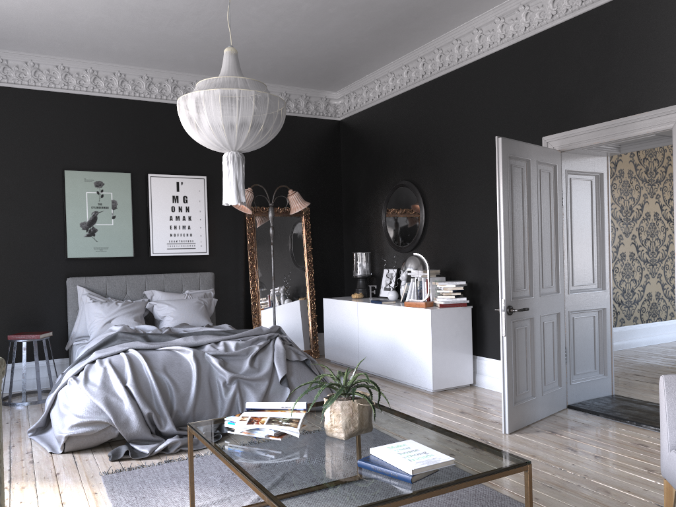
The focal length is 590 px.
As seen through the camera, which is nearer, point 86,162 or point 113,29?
point 113,29

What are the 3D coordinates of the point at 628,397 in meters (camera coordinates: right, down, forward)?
(2.79, 1.27, 5.63)

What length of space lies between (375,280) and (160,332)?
314 centimetres

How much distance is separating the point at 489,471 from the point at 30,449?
3832 mm

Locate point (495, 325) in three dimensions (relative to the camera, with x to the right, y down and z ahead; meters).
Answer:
(1.66, 0.64, 6.16)

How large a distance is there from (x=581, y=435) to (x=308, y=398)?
2.31 meters

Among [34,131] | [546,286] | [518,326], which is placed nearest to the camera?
[518,326]

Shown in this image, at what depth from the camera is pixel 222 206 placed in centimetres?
799

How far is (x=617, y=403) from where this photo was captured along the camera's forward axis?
541 centimetres

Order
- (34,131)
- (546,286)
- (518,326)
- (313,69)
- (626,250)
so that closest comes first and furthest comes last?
(518,326) < (546,286) < (34,131) < (313,69) < (626,250)

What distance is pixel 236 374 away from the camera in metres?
5.10

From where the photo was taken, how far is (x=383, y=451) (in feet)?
8.21

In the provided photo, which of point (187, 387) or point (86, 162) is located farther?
point (86, 162)

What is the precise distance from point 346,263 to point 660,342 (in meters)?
4.91

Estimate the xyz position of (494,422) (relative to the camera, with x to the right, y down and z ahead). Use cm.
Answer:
(134, 135, 500)

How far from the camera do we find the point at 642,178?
8.73 meters

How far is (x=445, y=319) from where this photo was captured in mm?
6152

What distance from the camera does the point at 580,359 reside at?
560cm

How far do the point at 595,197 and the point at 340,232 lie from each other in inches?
159

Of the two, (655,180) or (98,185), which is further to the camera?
(655,180)

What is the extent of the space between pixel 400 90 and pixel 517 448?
482 cm

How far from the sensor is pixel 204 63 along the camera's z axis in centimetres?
727

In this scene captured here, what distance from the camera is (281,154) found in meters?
8.42
